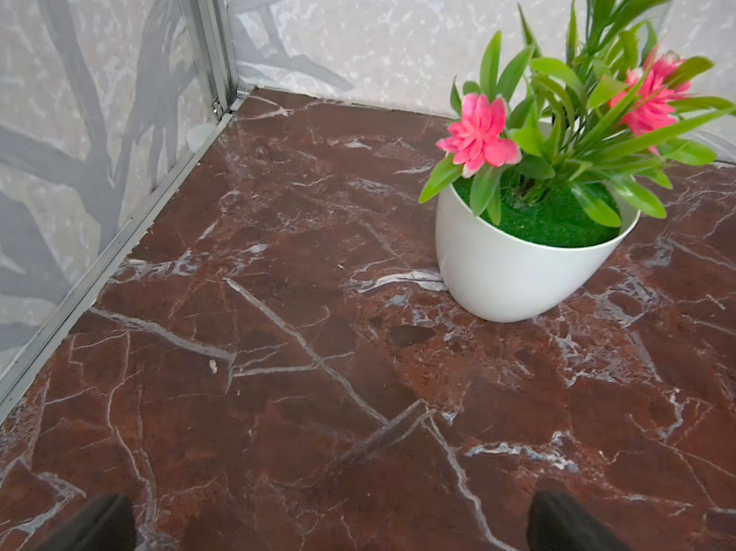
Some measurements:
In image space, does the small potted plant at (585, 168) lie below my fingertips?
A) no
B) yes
A
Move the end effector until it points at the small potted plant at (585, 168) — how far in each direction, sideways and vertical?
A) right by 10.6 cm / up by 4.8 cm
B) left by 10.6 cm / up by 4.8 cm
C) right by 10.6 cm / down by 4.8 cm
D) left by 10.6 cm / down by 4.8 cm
A
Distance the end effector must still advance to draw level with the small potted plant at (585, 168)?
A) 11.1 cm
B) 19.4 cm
A
